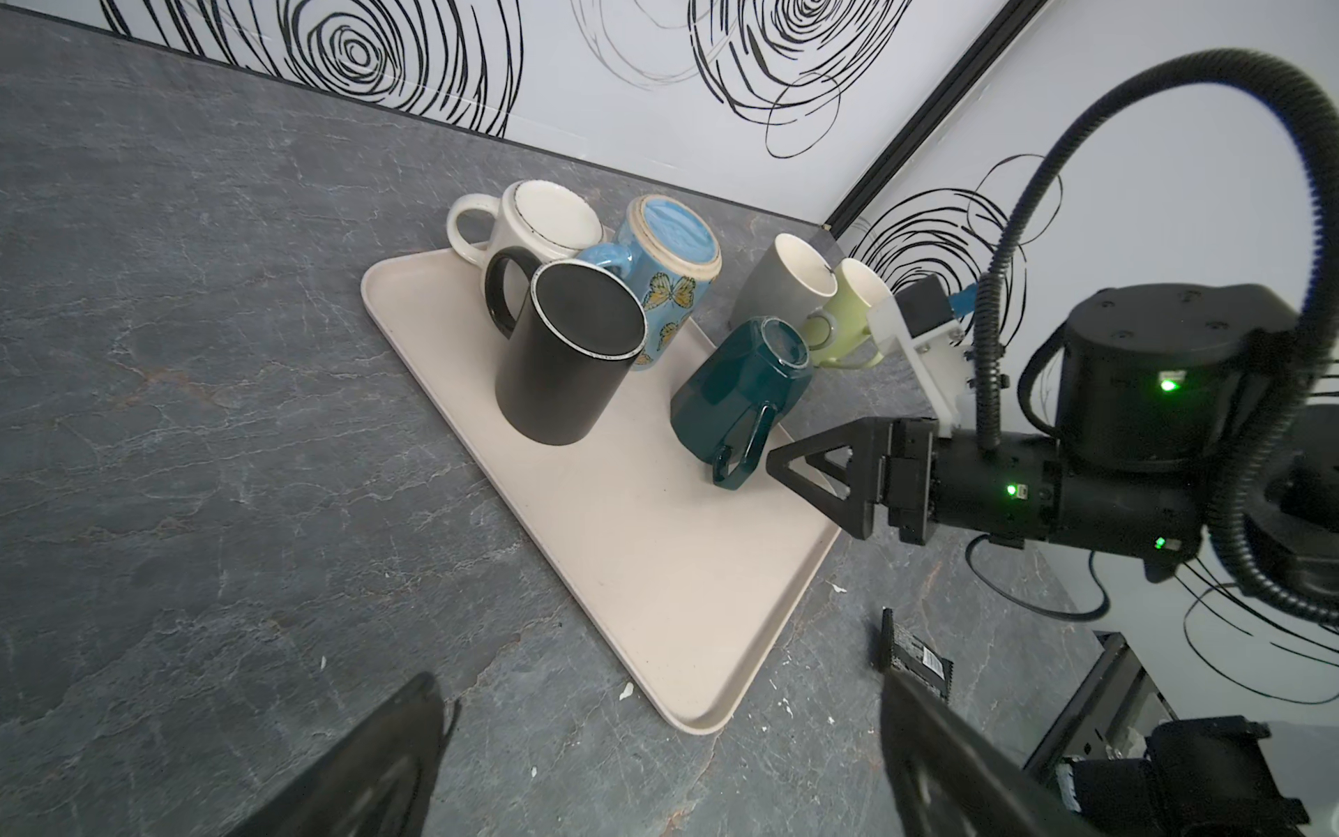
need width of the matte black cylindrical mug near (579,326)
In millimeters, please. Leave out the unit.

92

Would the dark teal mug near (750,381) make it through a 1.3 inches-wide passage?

No.

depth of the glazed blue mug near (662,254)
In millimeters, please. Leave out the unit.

338

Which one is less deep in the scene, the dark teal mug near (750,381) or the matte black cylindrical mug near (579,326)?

matte black cylindrical mug

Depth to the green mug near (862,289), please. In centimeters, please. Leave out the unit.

54.4

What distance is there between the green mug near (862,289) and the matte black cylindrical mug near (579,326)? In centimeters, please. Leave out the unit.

39.5

